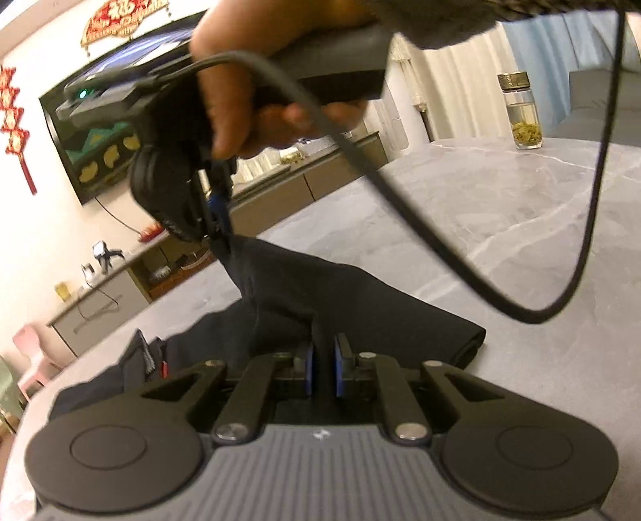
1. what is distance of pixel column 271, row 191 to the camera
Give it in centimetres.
150.6
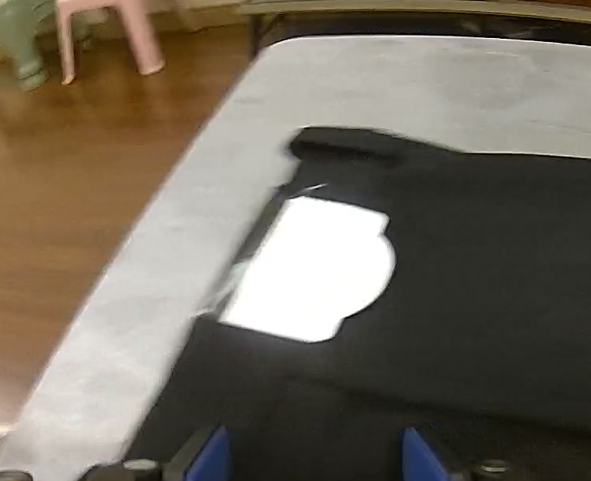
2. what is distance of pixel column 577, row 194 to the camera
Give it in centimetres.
21.4
